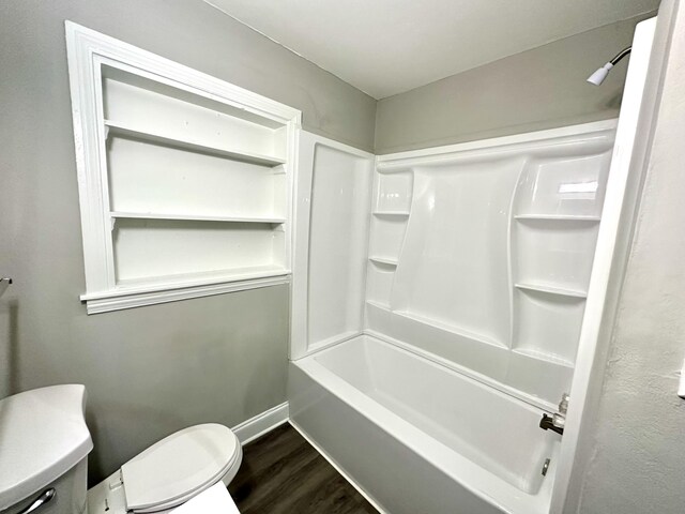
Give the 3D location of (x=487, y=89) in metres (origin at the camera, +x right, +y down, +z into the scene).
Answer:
(0.89, -1.02, 1.57)

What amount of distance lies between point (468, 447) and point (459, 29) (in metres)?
2.34

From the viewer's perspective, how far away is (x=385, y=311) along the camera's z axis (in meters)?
2.14

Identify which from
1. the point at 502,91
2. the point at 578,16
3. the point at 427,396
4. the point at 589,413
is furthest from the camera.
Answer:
the point at 427,396

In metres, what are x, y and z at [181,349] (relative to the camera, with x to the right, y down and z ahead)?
(-0.83, 0.48, 1.33)

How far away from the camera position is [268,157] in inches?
60.1

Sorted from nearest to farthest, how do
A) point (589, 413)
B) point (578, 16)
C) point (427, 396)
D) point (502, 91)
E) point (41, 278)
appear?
point (589, 413) < point (41, 278) < point (578, 16) < point (502, 91) < point (427, 396)

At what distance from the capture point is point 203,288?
135cm

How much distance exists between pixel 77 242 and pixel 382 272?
6.00ft

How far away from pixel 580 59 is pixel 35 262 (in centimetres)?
254

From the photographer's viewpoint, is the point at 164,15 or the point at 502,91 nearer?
the point at 164,15

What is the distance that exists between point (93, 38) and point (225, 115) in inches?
21.8

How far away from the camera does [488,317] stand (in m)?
1.65

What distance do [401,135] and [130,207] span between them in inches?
70.9

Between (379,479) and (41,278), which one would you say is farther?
(379,479)

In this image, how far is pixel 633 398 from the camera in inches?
20.8

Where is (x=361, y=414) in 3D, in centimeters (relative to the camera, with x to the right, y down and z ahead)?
(9, 80, 130)

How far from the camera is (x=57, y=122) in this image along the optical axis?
94cm

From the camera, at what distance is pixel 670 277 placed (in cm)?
48

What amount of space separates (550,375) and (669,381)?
113 cm

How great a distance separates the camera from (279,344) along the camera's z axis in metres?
1.75

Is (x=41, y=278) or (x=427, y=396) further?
(x=427, y=396)

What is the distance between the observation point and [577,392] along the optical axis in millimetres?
606
